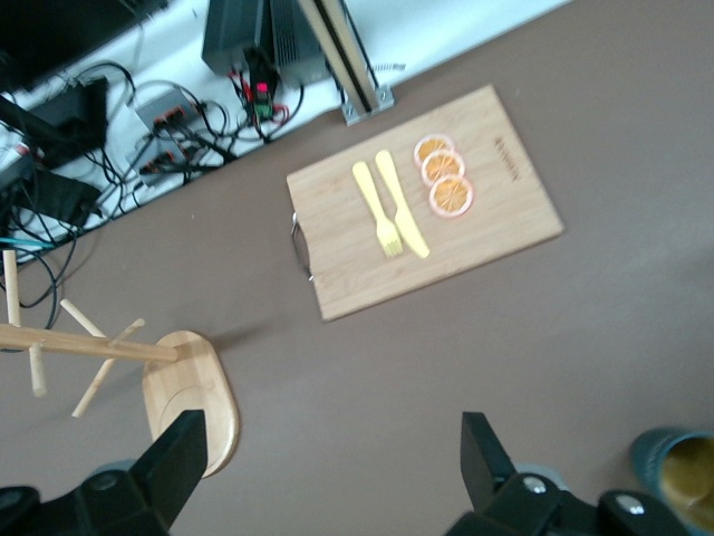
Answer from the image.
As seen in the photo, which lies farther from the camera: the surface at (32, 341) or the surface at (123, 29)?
The surface at (123, 29).
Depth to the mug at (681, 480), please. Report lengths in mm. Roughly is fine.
438mm.
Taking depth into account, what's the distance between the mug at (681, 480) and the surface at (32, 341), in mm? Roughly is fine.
691mm.
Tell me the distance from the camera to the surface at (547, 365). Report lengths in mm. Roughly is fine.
507mm.
